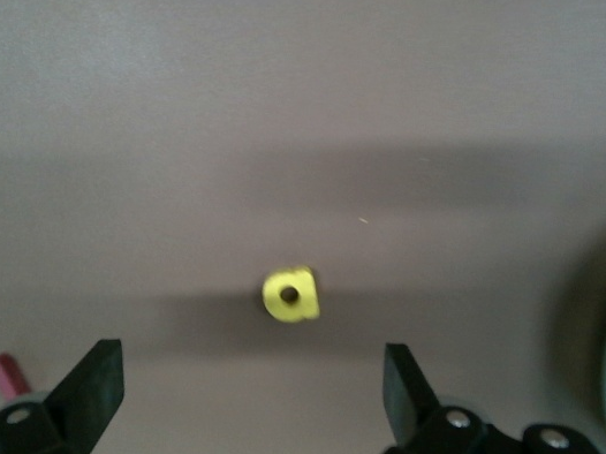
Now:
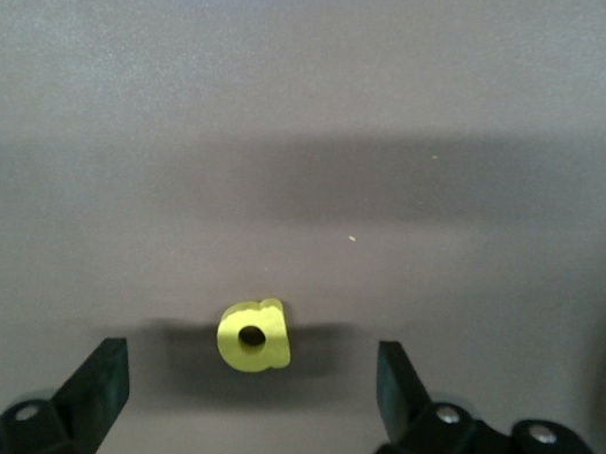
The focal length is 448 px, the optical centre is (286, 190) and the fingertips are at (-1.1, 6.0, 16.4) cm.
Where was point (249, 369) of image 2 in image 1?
[288, 319]
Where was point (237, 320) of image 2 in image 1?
[277, 281]
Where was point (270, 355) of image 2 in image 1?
[304, 309]
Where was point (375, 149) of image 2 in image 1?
[378, 153]
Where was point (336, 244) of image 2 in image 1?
[353, 225]
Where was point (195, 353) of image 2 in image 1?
[244, 307]
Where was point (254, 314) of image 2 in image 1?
[290, 277]
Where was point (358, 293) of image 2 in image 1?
[371, 261]
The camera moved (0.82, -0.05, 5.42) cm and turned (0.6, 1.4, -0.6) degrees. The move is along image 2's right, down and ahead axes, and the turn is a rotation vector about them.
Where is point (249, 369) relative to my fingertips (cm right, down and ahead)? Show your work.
In image 1: (288, 319)
Lens distortion: small
Corrected for the turn = (288, 319) rotated by (-0.6, -1.4, 0.6) degrees = (276, 324)
Parallax in y = 324 - 369 = -45 px
Pixels from centre = 324 - 190 = 134 px
Depth = (focal length × move down - pixels from centre × move ahead) / parallax = (448 × (-0.05) - 134 × 5.42) / (-45) = (-22.4 - 726.28) / (-45) = -748.68 / (-45) = 16.6 cm
Right of the camera = (x - centre x) × depth / focal length = (249 - 286) × 16.6 / 448 = -1.4 cm
Down from the camera = (y - centre y) × depth / focal length = (369 - 190) × 16.6 / 448 = 6.6 cm
Offset = (right, down, depth) - fingertips = (-1.4, 6.6, 16.6) - (-1.1, 6.0, 16.4) = (-0.3, 0.6, 0.2) cm
Would closing now pinch that exact spot? yes
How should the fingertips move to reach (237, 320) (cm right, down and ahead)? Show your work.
In image 1: (277, 281)
Lens distortion: small
Corrected for the turn = (277, 281) rotated by (-0.6, -1.4, 0.6) degrees = (265, 286)
Parallax in y = 286 - 320 = -34 px
Pixels from centre = 286 - 190 = 96 px
Depth = (focal length × move down - pixels from centre × move ahead) / parallax = (448 × (-0.05) - 96 × 5.42) / (-34) = (-22.4 - 520.32) / (-34) = -542.72 / (-34) = 16.0 cm
Right of the camera = (x - centre x) × depth / focal length = (237 - 286) × 16.0 / 448 = -1.8 cm
Down from the camera = (y - centre y) × depth / focal length = (320 - 190) × 16.0 / 448 = 4.6 cm
Offset = (right, down, depth) - fingertips = (-1.8, 4.6, 16.0) - (-1.1, 6.0, 16.4) = (-0.7, -1.4, -0.4) cm
Would closing now pinch that exact spot? maybe
